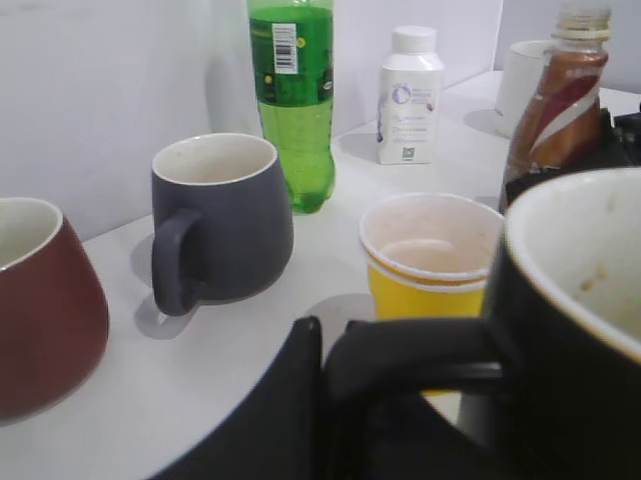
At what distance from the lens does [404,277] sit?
21.4 cm

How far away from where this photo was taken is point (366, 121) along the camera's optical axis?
0.605 metres

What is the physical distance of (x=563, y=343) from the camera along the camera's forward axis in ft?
0.228

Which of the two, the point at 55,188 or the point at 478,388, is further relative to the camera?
the point at 55,188

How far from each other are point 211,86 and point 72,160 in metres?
0.132

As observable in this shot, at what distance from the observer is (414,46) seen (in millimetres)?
451

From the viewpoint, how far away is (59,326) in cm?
23.9

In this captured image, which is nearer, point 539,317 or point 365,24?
point 539,317

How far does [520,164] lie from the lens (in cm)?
36.8

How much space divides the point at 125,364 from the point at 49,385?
1.62 inches

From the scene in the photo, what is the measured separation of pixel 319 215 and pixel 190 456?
0.351 metres

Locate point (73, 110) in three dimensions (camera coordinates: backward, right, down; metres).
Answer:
(-0.358, -0.178, -0.081)

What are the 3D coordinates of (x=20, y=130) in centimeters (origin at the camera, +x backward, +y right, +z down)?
(-33.7, -20.4, -6.3)

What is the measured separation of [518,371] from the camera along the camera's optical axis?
0.076 m

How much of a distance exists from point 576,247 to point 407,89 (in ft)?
1.208

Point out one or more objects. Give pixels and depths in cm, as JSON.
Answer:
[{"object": "handle", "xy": [412, 365], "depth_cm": 7.8}]

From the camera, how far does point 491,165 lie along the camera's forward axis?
1.612ft

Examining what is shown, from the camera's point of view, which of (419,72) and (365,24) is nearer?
(419,72)
